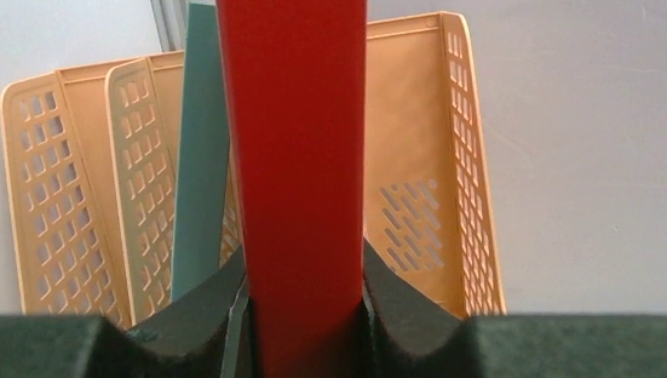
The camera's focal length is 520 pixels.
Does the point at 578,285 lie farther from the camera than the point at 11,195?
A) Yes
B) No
A

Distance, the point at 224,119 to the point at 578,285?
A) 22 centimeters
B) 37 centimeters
B

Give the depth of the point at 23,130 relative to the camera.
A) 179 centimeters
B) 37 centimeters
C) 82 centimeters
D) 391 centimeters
B

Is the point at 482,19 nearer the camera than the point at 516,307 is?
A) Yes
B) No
A

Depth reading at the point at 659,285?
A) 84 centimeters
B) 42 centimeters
B

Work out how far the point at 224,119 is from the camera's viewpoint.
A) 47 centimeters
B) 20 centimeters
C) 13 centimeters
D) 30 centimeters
B

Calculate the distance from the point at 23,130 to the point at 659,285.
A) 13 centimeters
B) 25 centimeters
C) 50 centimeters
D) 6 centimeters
C

